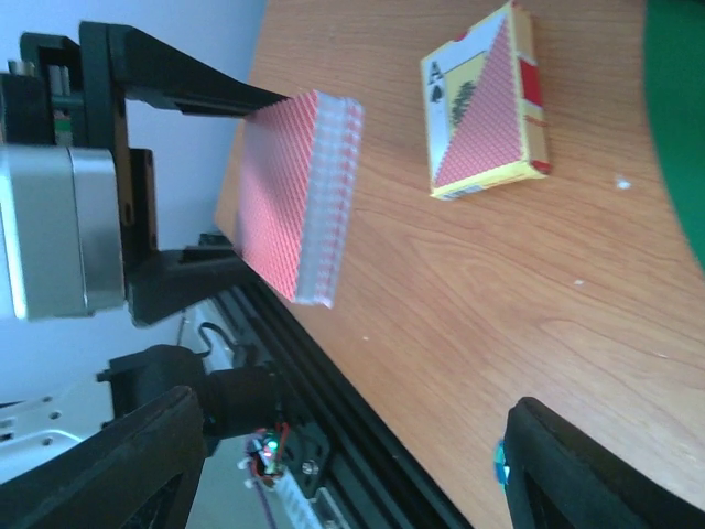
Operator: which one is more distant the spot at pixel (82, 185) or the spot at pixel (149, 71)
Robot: the spot at pixel (149, 71)
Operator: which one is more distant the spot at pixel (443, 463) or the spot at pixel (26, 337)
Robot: the spot at pixel (26, 337)
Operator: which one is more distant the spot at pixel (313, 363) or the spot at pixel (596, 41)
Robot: the spot at pixel (313, 363)
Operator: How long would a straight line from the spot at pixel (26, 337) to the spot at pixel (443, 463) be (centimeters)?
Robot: about 58.2 centimetres
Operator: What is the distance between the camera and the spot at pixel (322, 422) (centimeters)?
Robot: about 36.5 centimetres
